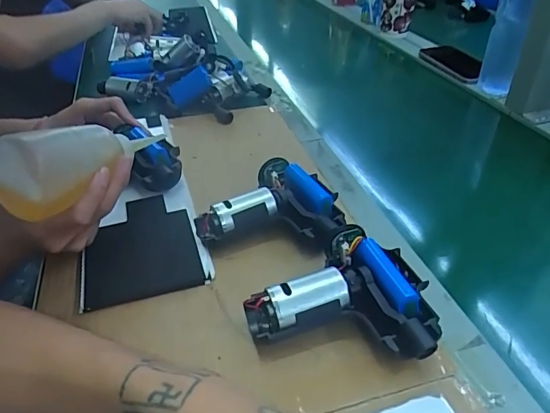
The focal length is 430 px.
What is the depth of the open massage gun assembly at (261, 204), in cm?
43.5
